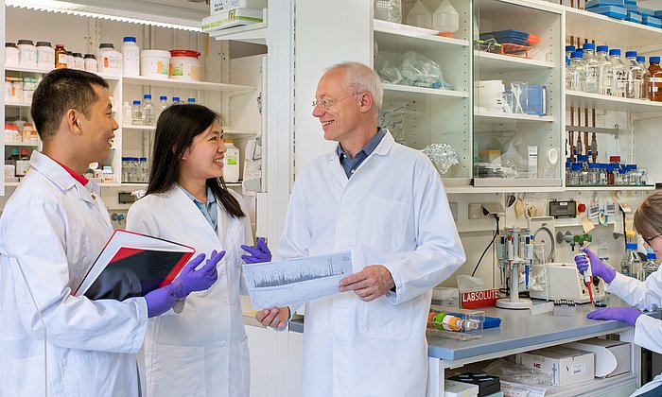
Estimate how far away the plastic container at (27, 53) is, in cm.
494.9
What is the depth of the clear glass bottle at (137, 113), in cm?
555.9
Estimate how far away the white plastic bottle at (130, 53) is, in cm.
543.8
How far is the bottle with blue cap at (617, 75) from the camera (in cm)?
412.1
